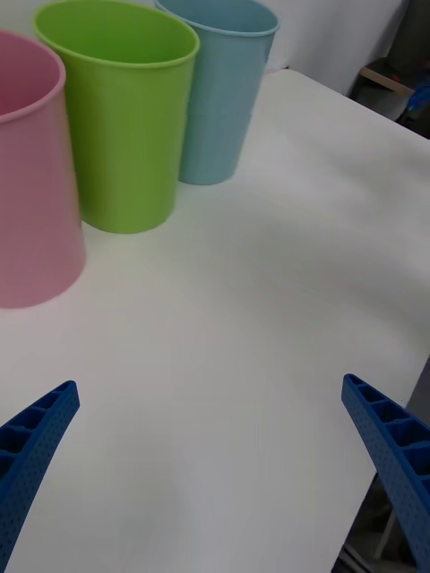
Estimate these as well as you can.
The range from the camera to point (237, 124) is 51 cm.
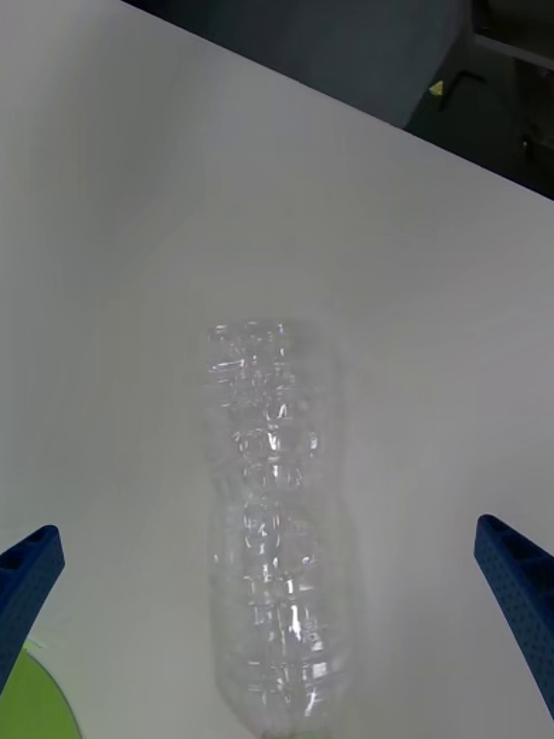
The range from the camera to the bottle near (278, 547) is 28 cm.
